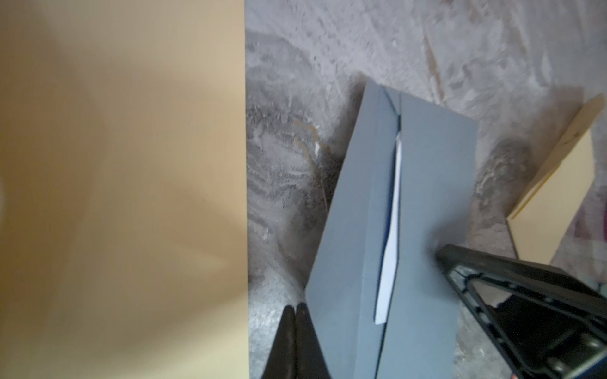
Q1. Find the distance between the grey envelope at x=426, y=197 and the camera. Measure in m.
A1. 0.155 m

Q2. Need depth of the tan envelope at x=114, y=163 from the camera. Measure in m.
A2. 0.083 m

Q3. how far is it the tan envelope at x=114, y=163 to the grey envelope at x=426, y=197
Measure in m.
A3. 0.181 m

Q4. Straight-line distance, the bare table at x=426, y=49 to the spot at pixel x=289, y=285, in m?
A4. 0.175 m

Q5. What is the depth value of the spot at pixel x=254, y=307, in m?
A5. 0.111 m

Q6. Along the viewing direction, how far away is the bare table at x=426, y=49, in m?
A6. 0.150 m

